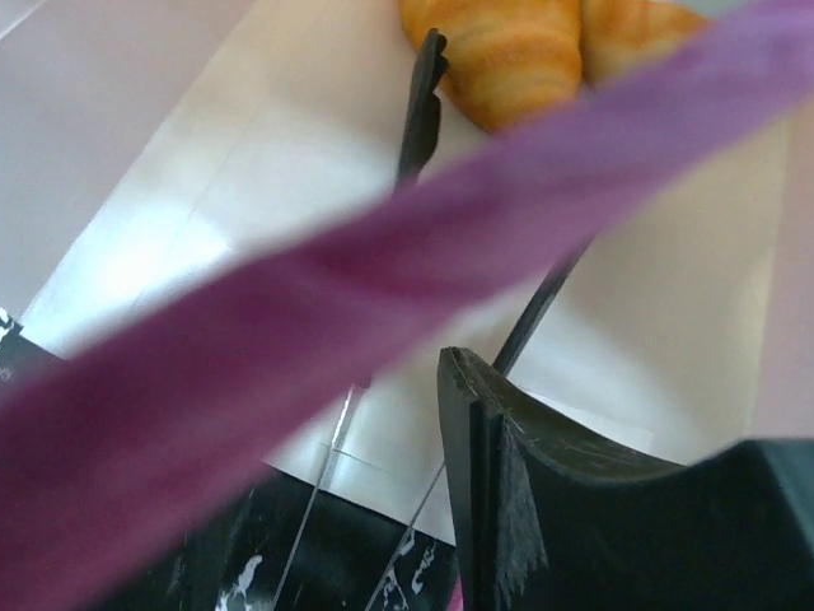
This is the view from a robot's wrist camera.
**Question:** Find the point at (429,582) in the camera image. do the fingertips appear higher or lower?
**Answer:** Higher.

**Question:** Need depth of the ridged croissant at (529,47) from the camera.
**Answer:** Approximately 21.7 cm.

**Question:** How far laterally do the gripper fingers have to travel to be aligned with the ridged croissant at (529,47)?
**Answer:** 6.9 cm right.

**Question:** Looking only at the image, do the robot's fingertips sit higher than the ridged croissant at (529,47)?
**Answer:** No.

